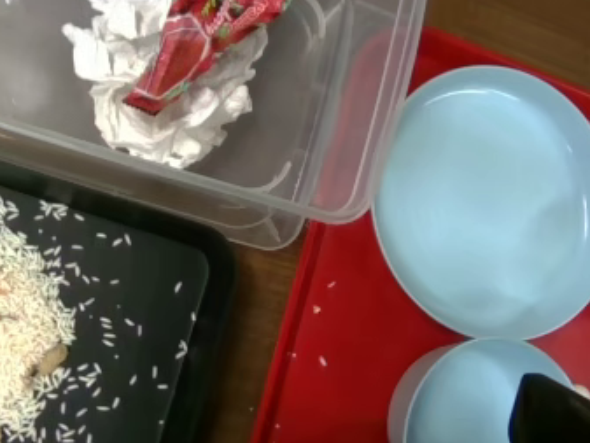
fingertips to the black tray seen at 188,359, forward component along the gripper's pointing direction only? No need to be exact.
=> 19cm.
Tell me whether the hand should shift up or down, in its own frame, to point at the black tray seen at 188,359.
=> Down.
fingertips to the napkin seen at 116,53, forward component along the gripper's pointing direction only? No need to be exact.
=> 25cm.
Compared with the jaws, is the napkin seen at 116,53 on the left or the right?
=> Left.
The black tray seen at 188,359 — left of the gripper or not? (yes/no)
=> Yes.
